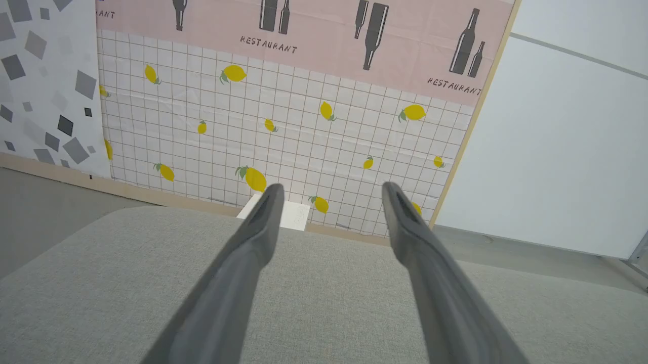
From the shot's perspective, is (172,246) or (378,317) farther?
(172,246)

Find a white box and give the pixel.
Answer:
(284, 215)

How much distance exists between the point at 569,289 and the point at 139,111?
126.5cm

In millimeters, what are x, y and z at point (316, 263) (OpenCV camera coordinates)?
(-10, 129, 356)

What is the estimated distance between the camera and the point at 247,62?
30.97 inches

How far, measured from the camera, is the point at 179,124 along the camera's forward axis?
879mm

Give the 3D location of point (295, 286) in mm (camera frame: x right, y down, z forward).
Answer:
(-34, 141, 307)

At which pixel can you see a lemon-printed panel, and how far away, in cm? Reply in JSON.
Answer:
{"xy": [304, 127], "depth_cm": 85.3}

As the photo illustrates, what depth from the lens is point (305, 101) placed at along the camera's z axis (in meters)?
0.82

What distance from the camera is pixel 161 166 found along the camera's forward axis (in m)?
0.95

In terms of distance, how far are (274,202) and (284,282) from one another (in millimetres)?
247

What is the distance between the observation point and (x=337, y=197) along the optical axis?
94.1cm

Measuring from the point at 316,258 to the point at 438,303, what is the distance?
1.044 ft

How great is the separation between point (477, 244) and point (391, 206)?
138.0cm

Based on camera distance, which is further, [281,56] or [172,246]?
[281,56]

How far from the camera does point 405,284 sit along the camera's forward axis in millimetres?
346

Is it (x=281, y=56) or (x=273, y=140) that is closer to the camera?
(x=281, y=56)

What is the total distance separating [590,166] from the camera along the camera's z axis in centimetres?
102.5

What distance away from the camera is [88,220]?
0.86m
